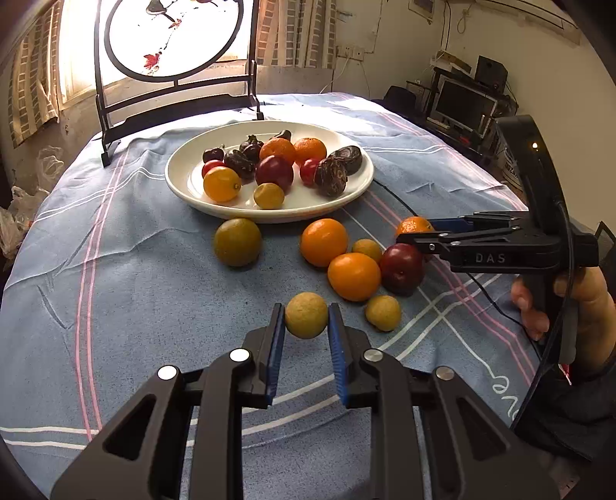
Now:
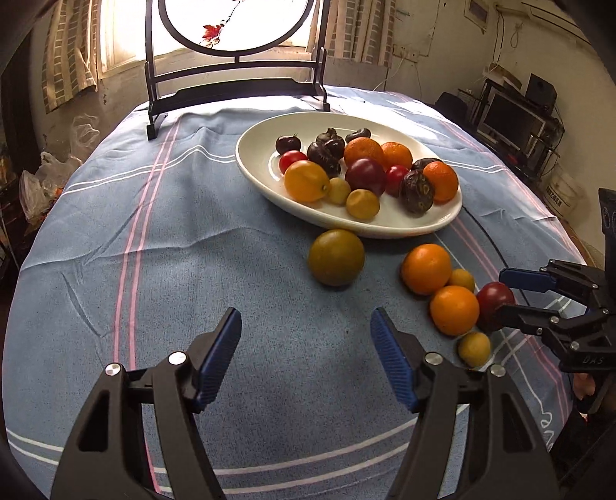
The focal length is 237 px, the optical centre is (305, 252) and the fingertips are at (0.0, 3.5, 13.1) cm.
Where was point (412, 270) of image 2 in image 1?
[306, 244]
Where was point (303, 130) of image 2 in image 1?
[231, 140]
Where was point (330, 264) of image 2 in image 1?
[228, 247]
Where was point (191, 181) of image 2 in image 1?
[132, 198]
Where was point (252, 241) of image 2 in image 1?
[174, 238]
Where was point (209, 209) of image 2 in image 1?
[144, 218]
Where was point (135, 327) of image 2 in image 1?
[91, 317]
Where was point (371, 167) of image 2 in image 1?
[276, 163]
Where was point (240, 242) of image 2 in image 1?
[165, 241]
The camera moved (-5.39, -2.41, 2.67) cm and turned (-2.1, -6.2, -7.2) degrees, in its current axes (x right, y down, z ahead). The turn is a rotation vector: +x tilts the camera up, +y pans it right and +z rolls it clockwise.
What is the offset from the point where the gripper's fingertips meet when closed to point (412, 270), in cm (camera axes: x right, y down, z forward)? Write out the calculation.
In image 1: (306, 244)
Lens distortion: too large to triangulate
Depth by eye ≈ 15.4 cm
Right of the camera ≈ 7.5 cm
Down from the camera ≈ 1.2 cm
From the fingertips = (right, down, depth) - fingertips = (7.5, 1.2, 15.4) - (0.0, 3.5, 13.1) = (7.5, -2.3, 2.3) cm
Is that point where the fingertips would close? no
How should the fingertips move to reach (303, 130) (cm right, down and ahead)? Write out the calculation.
In image 1: (231, 140)
Lens distortion: too large to triangulate
Depth by eye ≈ 30.3 cm
Right of the camera ≈ -0.2 cm
Down from the camera ≈ -17.2 cm
From the fingertips = (right, down, depth) - fingertips = (-0.2, -17.2, 30.3) - (0.0, 3.5, 13.1) = (-0.2, -20.7, 17.2) cm
Is that point where the fingertips would close? no
